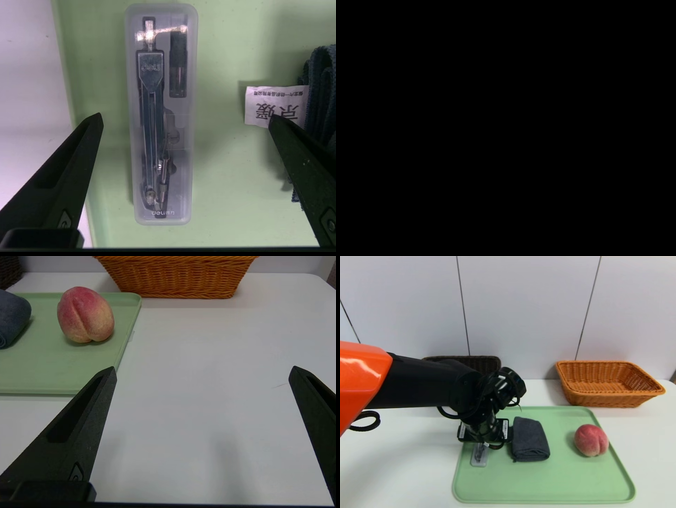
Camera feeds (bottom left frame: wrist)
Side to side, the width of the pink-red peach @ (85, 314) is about 2.7 in.
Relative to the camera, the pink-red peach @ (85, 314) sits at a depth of 11.3 in.
